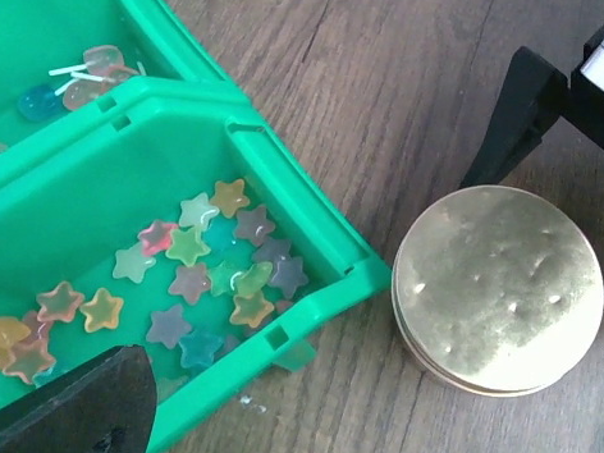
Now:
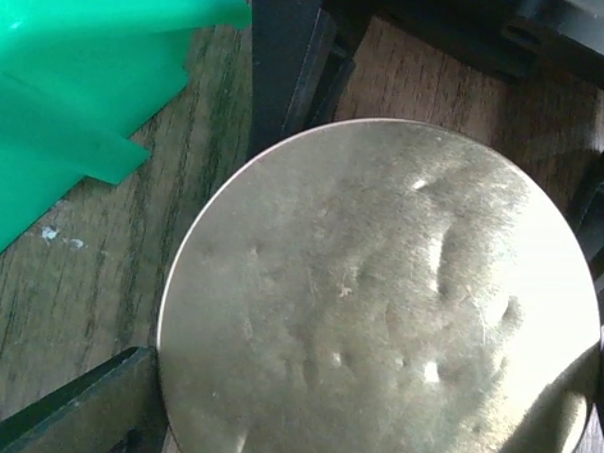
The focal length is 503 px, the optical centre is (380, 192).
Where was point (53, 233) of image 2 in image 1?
[247, 400]
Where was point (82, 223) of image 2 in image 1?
[267, 395]
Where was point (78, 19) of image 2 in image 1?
[334, 306]
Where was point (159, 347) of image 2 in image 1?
on the gripper
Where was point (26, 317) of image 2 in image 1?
out of view
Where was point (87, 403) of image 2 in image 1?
on the gripper
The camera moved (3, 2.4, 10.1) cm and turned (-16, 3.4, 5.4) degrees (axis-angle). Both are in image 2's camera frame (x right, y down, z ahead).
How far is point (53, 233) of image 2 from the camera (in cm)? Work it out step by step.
Same point in image 1: (247, 400)
Lens distortion: small
Without the rotation = (247, 400) rotated by (16, -3.4, -5.4) degrees = (238, 263)
Disparity in x = 238 - 53 = 185 px
Pixels from centre = 238 - 380 = -142 px
Depth = (focal length * move right - pixels from centre * move ahead) / disparity = (503 * 3 - (-142) * 10.1) / 185 = (1509 - (-1434.2)) / 185 = 2943.2 / 185 = 15.9 cm
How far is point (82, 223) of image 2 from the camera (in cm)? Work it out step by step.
Same point in image 1: (267, 395)
Lens distortion: small
Without the rotation = (267, 395) rotated by (16, -3.4, -5.4) degrees = (256, 257)
Disparity in x = 256 - 82 = 174 px
Pixels from centre = 256 - 380 = -124 px
Depth = (focal length * move right - pixels from centre * move ahead) / disparity = (503 * 3 - (-124) * 10.1) / 174 = (1509 - (-1252.4)) / 174 = 2761.4 / 174 = 15.9 cm
